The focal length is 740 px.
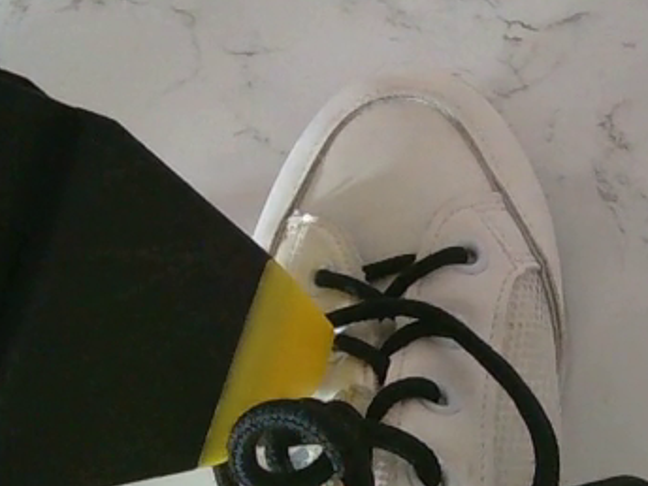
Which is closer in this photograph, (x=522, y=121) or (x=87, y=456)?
(x=87, y=456)

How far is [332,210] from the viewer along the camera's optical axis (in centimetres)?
18.8

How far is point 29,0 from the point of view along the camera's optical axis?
36.2 cm

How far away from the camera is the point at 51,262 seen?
0.345 ft

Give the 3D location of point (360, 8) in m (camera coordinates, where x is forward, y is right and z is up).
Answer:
(0.290, 0.015, 0.091)

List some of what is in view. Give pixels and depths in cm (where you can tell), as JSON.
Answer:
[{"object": "eyelets", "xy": [436, 402], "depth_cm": 14.3}, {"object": "black lace", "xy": [296, 445]}]

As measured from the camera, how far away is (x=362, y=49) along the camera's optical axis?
0.279m

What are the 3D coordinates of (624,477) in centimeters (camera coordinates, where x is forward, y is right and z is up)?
(17.7, 7.4, -5.7)

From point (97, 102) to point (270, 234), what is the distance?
0.152m

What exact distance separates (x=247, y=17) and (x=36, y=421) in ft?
0.764

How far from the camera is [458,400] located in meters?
0.143

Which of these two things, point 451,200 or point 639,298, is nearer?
point 451,200

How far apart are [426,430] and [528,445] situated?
22 millimetres

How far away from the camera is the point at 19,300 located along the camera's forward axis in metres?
0.106

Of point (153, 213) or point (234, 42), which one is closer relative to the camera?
point (153, 213)

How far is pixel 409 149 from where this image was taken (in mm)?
190

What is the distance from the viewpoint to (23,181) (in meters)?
0.106

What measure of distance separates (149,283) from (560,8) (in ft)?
0.669
